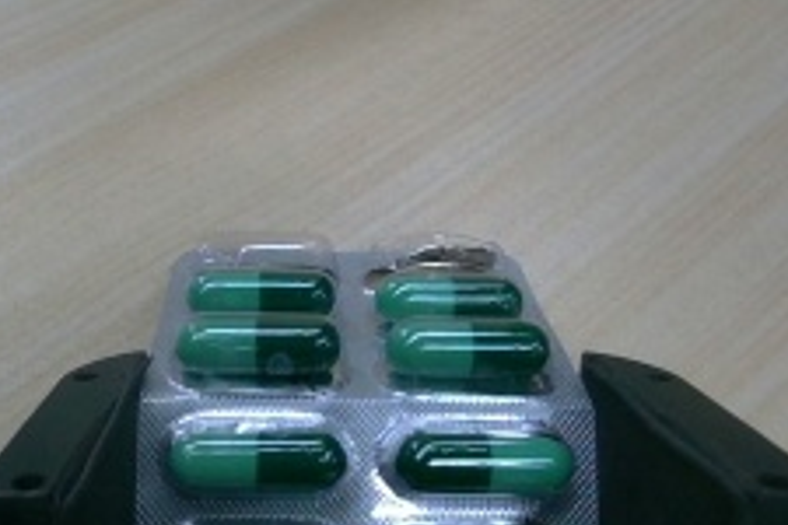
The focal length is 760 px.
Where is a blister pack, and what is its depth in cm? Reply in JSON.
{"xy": [369, 523], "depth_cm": 8.4}
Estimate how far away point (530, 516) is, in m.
0.086
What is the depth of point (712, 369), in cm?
12.4
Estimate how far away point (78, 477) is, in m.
0.071
